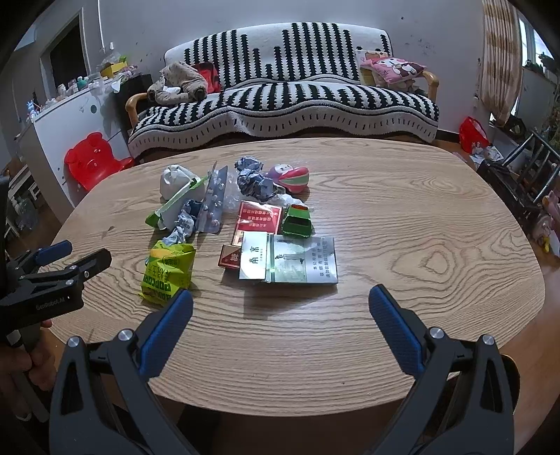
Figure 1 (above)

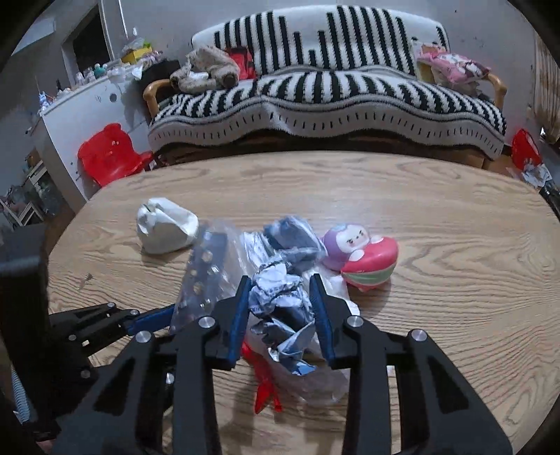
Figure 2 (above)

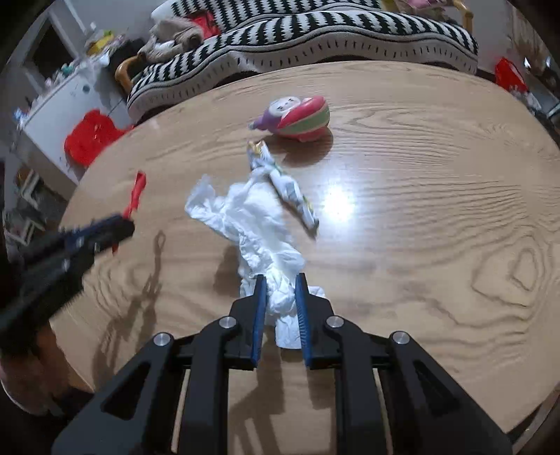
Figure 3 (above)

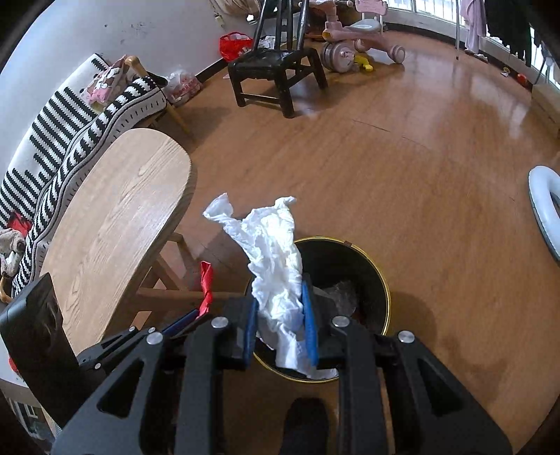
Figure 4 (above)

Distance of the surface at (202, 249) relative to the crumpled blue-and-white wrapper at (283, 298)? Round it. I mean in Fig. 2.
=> 7 cm
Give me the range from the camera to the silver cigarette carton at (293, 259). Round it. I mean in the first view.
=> 23 cm
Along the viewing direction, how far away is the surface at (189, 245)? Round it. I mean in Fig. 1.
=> 23 cm
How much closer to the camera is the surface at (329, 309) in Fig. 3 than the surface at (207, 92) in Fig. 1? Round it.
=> 89 cm
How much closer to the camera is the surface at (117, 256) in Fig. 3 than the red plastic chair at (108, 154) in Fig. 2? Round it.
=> 65 cm
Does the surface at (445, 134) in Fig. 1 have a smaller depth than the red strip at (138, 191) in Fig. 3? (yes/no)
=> No
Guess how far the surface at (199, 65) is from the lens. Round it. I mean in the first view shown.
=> 103 cm
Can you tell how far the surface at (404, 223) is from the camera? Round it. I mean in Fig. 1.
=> 29 cm
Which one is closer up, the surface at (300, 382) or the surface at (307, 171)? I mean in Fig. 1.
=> The surface at (300, 382)
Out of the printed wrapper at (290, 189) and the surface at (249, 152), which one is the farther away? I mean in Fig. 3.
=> The surface at (249, 152)
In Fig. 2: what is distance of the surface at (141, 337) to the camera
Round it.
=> 6 cm
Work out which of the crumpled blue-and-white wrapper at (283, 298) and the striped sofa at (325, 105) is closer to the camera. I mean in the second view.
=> The crumpled blue-and-white wrapper
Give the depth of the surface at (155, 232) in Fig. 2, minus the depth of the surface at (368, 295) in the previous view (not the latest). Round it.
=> 8 cm
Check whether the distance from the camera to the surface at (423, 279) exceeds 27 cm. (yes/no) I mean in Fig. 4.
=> Yes
